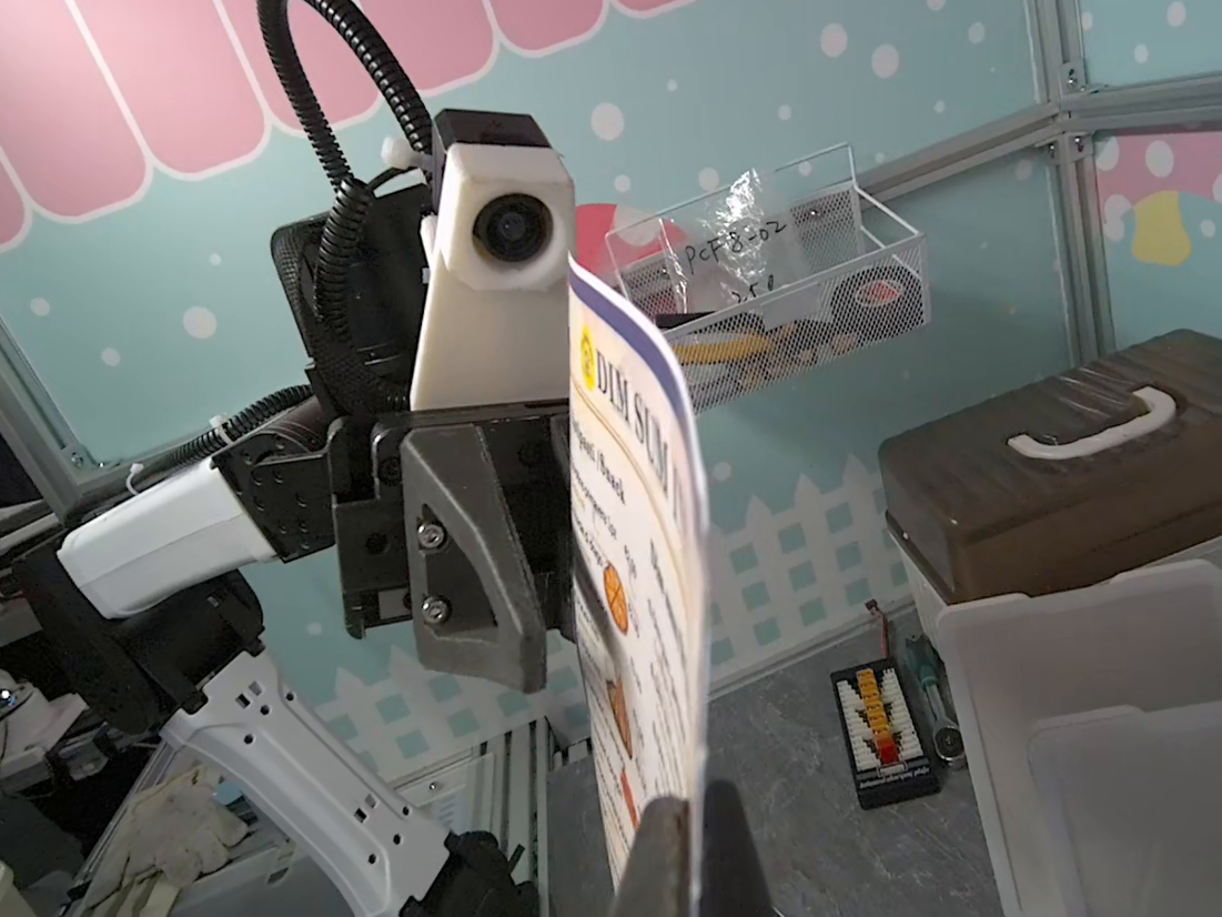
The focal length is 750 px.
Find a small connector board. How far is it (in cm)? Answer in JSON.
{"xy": [884, 725], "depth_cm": 68.0}
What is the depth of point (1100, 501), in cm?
57.2
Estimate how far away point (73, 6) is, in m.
0.595
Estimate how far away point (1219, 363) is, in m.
0.626
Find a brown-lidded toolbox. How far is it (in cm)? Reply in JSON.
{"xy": [1164, 453], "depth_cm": 56.9}
